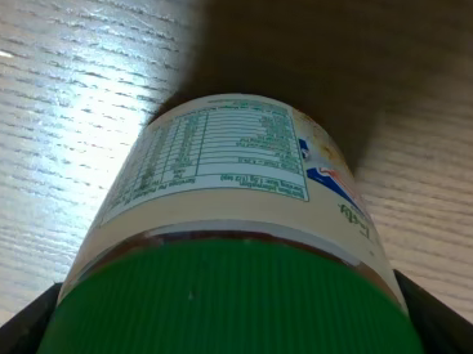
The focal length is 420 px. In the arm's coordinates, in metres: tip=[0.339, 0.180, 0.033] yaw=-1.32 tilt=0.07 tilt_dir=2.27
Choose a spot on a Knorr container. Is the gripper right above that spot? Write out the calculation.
Knorr container: at (230, 295)
Going straight down, the gripper lands at: (225, 209)
Error right in the picture ≈ 0.003 m
Error up in the picture ≈ 0.032 m, ignoring height (the point only appears below the landing spot because of the viewpoint)
Picture right, in the arm's axes = (cos(yaw), sin(yaw)) = (cos(-1.32), sin(-1.32)) = (0.248, -0.969)
Picture up, in the arm's axes = (-sin(yaw), cos(yaw)) = (0.969, 0.248)
Move = error right × picture right + error up × picture up = 0.003 × (0.248, -0.969) + 0.032 × (0.969, 0.248) = (0.032, 0.005) m
Target = tip + move = (0.339, 0.180) + (0.032, 0.005) = (0.371, 0.185) m
Distance to move = √(0.032² + 0.005²) = 0.032 m
Lined up (within 0.02 m)? 0.032 ≥ 0.02, so no
